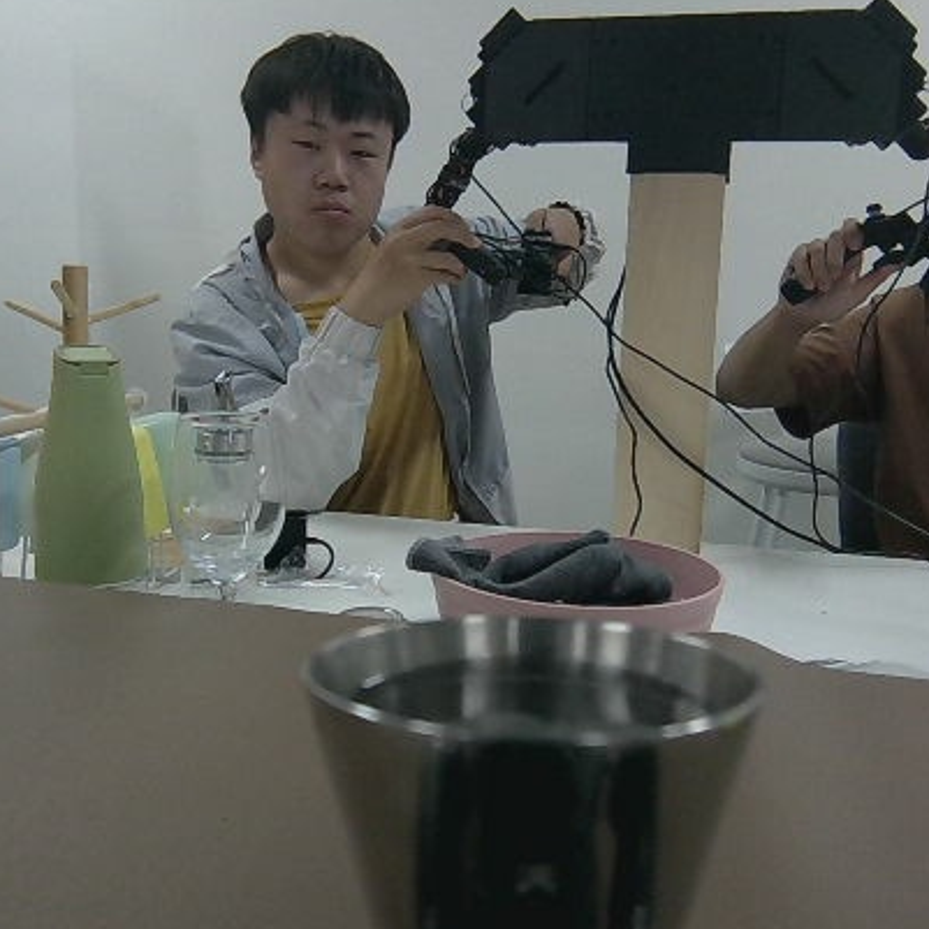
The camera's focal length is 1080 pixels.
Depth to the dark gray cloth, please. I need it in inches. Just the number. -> 27.7
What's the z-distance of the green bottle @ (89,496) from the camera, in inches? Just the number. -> 26.7
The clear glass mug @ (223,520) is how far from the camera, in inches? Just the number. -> 28.2
